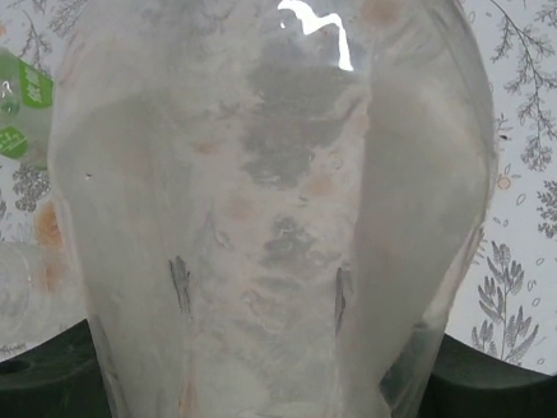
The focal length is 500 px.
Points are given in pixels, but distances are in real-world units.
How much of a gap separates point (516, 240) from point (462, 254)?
3.3 cm

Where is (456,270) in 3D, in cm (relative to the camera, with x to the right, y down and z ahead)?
(11.5, 4.0, 32.8)

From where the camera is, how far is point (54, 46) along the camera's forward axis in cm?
44.4

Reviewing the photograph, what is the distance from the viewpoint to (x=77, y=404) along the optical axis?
62 mm

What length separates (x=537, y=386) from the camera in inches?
1.63

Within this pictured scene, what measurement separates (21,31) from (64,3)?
0.05 meters

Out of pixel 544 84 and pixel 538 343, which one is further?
pixel 544 84

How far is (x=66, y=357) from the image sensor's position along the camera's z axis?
0.261ft

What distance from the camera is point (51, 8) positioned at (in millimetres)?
455

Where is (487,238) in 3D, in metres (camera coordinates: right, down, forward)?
(0.132, 0.019, 0.321)

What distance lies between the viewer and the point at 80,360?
0.254 feet

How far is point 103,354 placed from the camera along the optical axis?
3.21 inches

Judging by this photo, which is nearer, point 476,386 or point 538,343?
point 476,386

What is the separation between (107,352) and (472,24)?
35.0cm

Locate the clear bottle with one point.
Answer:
(273,226)

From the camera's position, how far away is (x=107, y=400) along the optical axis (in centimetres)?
7.4

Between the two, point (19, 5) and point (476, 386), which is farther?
point (19, 5)

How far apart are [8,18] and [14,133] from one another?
211 mm
